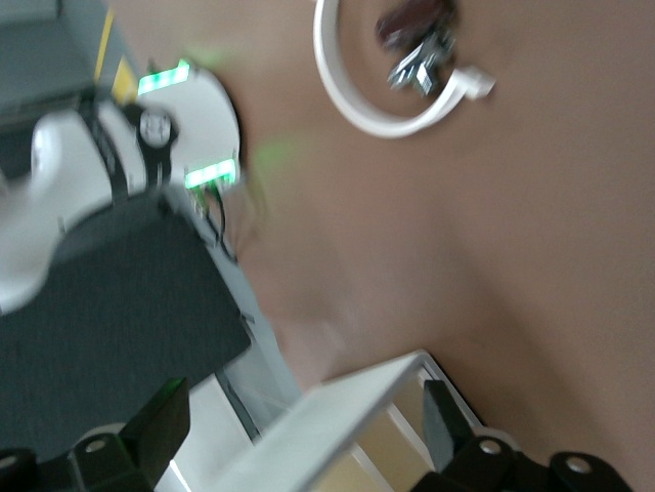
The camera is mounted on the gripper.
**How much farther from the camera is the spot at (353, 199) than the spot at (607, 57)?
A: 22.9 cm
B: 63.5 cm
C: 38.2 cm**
A

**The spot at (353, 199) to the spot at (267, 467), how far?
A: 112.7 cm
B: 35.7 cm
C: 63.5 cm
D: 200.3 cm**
B

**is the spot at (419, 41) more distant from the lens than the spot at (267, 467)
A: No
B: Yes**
A

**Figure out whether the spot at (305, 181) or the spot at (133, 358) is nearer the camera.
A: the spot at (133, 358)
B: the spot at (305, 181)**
B

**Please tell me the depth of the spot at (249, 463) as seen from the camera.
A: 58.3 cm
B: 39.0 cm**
A

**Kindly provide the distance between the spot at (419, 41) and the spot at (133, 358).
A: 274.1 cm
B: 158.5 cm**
A

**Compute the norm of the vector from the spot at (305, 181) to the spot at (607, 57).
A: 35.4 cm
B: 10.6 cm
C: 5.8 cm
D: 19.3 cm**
A

